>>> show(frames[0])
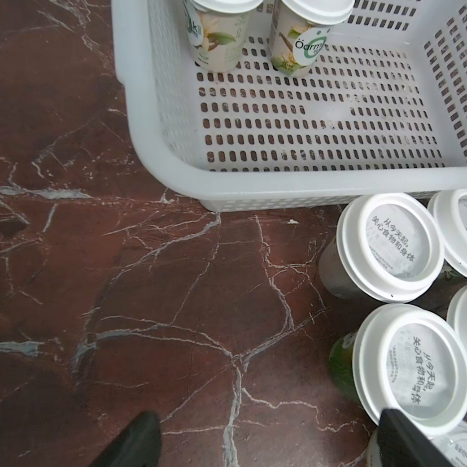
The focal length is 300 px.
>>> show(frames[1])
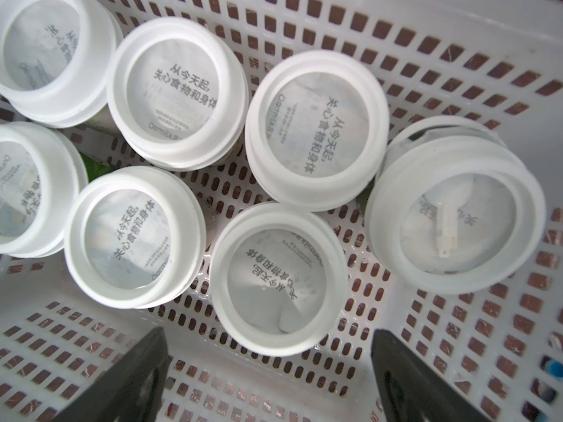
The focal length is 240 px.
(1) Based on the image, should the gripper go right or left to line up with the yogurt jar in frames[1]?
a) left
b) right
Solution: a
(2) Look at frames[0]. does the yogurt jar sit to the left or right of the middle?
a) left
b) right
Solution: b
